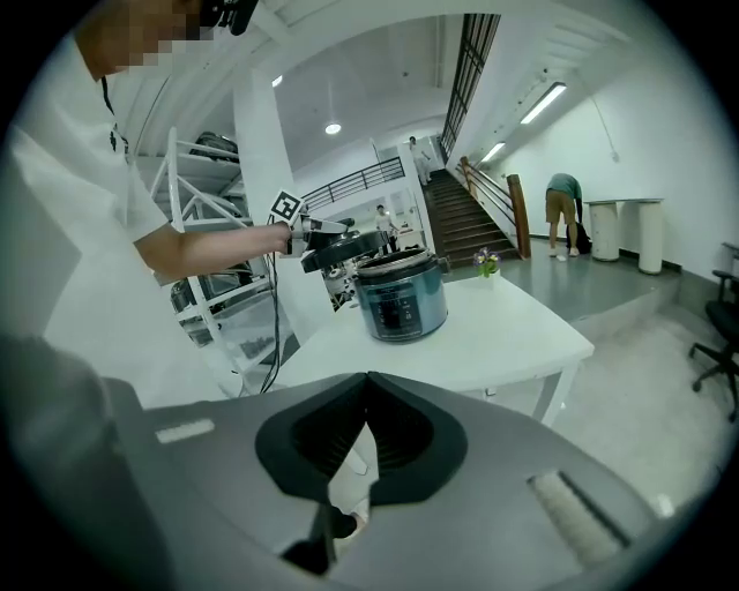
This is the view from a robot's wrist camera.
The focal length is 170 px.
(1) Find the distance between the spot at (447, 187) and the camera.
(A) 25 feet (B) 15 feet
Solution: B
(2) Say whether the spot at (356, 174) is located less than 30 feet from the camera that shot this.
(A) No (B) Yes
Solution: B
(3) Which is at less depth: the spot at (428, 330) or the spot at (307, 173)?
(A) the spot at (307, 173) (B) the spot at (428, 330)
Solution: B
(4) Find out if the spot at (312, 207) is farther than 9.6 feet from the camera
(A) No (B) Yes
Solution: B
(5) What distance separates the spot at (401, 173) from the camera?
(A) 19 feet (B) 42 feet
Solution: A
